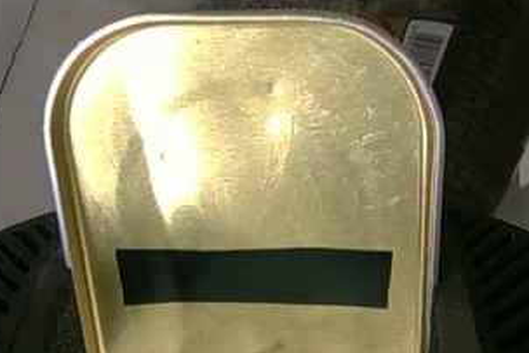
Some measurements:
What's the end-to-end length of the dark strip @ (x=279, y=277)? 4.0 cm
